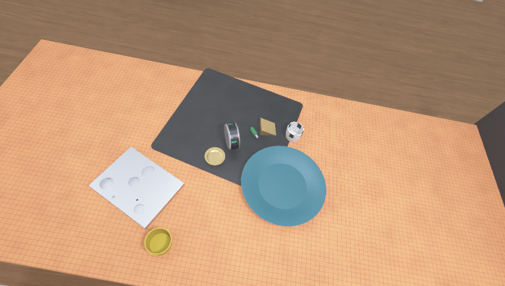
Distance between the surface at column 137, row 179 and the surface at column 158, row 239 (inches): 7.5
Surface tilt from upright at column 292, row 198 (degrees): 90
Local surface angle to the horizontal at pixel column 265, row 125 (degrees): 28
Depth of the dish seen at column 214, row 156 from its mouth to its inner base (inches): 0.3
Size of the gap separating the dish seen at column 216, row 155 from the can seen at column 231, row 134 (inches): 0.7
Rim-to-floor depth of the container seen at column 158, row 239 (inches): 1.3
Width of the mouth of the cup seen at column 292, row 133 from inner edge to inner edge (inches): 2.0
